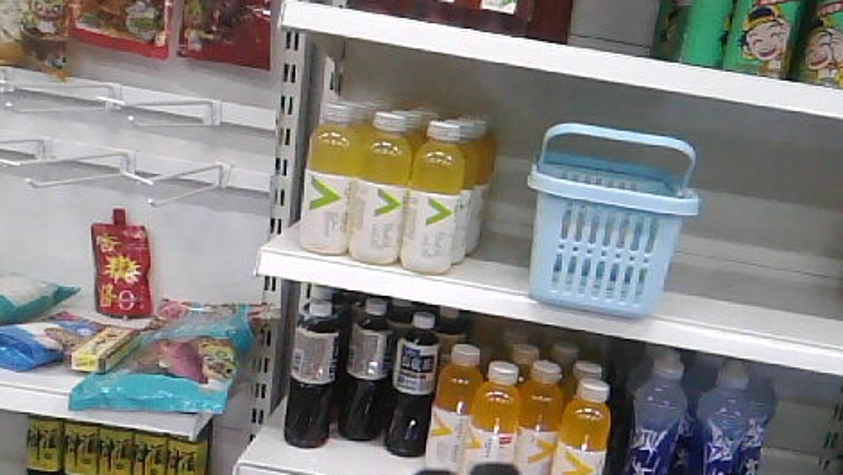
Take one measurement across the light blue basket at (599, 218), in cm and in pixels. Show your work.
Physical size ≈ 14.4 cm
Edge pixels: (538, 209), (680, 231)
Size in the image = √((680 − 538)² + (231 − 209)²) = 144 px
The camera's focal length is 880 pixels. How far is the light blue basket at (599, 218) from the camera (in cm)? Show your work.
Distance from the camera = focal length × physical size / size in the image = 880 × 14.4 / 144 = 88.0 cm
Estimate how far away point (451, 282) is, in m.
0.966
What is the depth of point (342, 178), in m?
0.954
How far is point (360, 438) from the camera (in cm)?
110.1
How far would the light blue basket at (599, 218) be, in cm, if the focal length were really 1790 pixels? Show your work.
Distance from the camera = focal length × physical size / size in the image = 1790 × 14.4 / 144 = 179.0 cm
